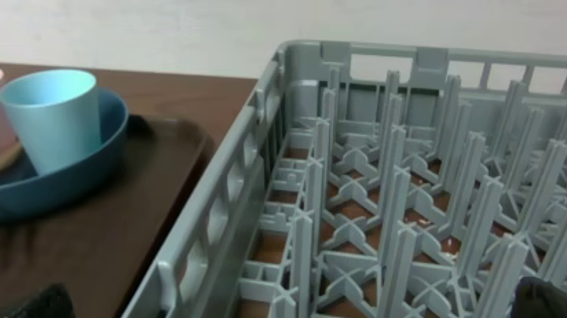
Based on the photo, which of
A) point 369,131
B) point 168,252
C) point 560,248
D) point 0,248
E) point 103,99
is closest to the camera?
point 168,252

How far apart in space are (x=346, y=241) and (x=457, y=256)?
78 mm

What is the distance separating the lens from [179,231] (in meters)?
0.207

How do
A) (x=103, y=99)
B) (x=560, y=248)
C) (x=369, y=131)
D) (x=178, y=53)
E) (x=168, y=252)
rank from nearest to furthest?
(x=168, y=252), (x=560, y=248), (x=103, y=99), (x=369, y=131), (x=178, y=53)

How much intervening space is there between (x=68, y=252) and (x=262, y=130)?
0.173 meters

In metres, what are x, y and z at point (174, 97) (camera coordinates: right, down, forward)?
(-0.139, -0.079, 0.566)

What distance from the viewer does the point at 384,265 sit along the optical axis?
0.991ft

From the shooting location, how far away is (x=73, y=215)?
14.43 inches

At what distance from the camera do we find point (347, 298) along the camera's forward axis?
291 mm

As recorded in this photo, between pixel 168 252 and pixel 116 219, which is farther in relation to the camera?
pixel 116 219

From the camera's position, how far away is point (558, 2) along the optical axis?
20.20 inches

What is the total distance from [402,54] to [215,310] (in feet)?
1.044

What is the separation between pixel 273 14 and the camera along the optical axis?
0.570 m

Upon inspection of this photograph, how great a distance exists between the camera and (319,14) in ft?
1.841

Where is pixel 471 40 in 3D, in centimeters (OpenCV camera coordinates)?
(23.2, -14.6, 54.9)

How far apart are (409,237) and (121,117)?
11.67 inches

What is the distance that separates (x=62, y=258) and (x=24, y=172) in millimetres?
122

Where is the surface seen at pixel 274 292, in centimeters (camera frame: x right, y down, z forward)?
(-0.6, 8.7, 29.0)

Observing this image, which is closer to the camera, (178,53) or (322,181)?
(322,181)

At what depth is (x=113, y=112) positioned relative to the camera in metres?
0.423

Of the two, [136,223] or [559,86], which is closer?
[136,223]

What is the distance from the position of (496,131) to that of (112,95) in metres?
0.370

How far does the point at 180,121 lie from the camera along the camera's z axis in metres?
0.488
